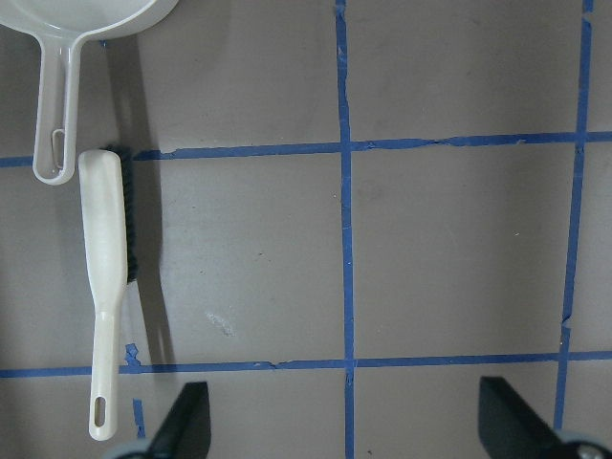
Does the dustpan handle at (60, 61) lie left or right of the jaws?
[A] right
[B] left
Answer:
B
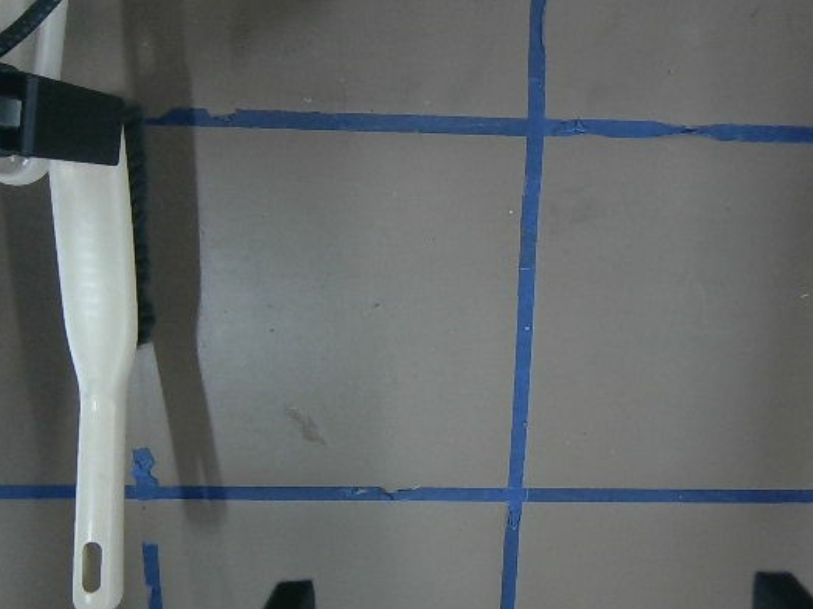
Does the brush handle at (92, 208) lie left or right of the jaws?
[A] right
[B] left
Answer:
B
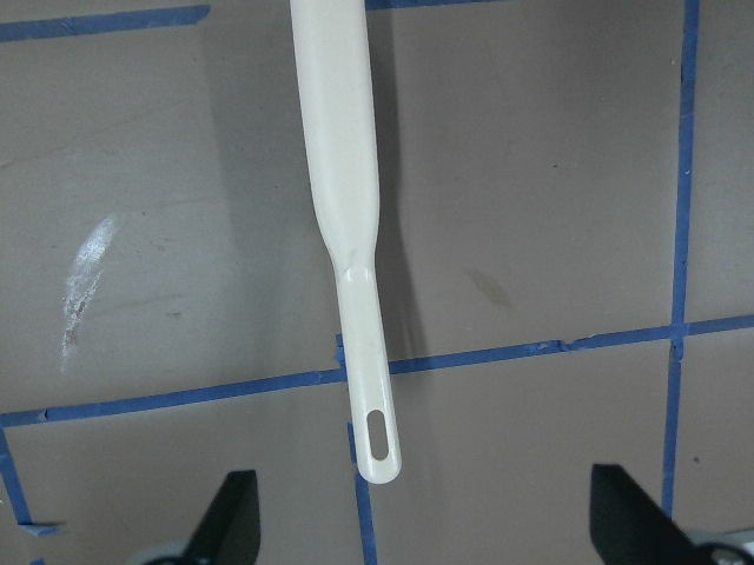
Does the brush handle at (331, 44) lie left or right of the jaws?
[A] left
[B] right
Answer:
A
